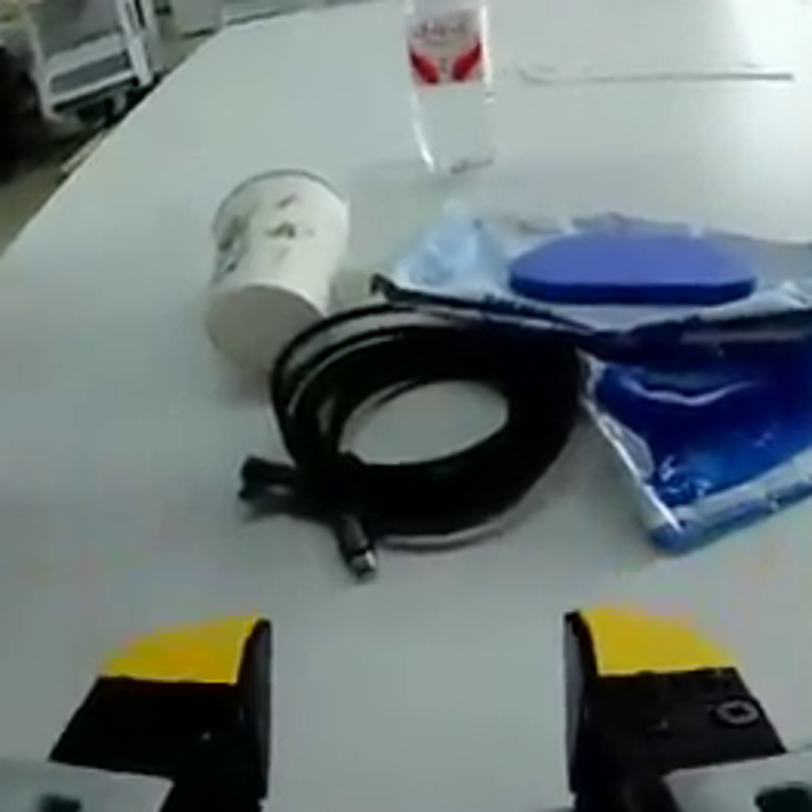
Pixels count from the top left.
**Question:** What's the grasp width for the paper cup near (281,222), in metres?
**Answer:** Side to side, the width of the paper cup near (281,222) is about 0.051 m.

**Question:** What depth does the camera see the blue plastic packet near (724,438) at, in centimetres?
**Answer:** Along the camera's viewing axis, the blue plastic packet near (724,438) is 22.0 cm out.

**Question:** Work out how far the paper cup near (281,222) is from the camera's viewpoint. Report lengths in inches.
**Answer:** The distance between the lens and the paper cup near (281,222) is 11.0 in.

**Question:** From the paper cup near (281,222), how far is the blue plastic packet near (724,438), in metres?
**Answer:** The distance of the paper cup near (281,222) from the blue plastic packet near (724,438) is about 0.204 m.

